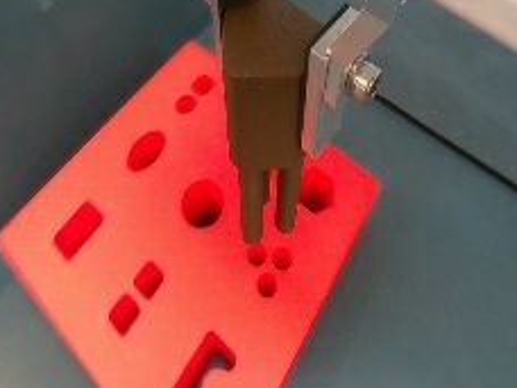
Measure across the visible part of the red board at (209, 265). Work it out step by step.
True size ≈ 22.5 cm
Endpoints: (85, 147), (298, 351)
Size in the image = √((298 − 85)² + (351 − 147)²) = 295 px
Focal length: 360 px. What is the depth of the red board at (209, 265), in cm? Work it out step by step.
Distance = focal length × true size ÷ size in the image = 360 × 22.5 ÷ 295 = 27.5 cm
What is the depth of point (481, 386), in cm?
28.4
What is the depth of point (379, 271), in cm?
32.6
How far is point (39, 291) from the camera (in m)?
0.26
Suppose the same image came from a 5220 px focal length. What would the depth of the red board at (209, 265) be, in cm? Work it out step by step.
Distance = focal length × true size ÷ size in the image = 5220 × 22.5 ÷ 295 = 398.1 cm
